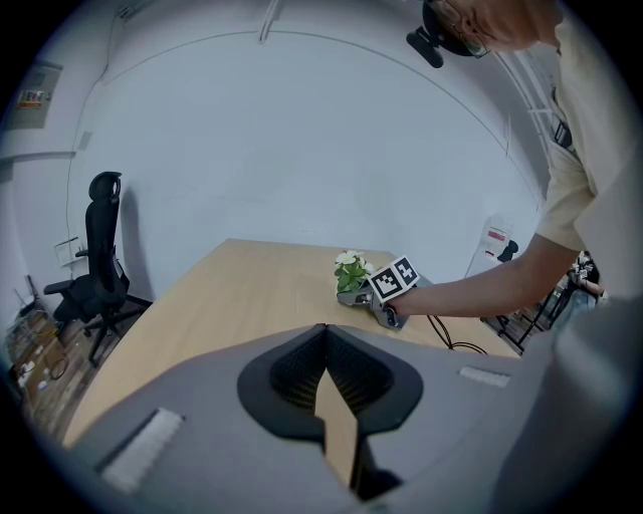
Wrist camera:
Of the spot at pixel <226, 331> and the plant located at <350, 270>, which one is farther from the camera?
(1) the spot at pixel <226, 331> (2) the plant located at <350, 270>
2

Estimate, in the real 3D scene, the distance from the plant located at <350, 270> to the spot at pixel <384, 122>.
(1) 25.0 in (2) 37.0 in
2

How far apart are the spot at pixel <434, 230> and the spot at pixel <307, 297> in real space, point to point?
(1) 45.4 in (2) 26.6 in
1

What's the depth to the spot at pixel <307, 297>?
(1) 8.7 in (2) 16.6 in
2

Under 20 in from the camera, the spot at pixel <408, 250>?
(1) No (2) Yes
1

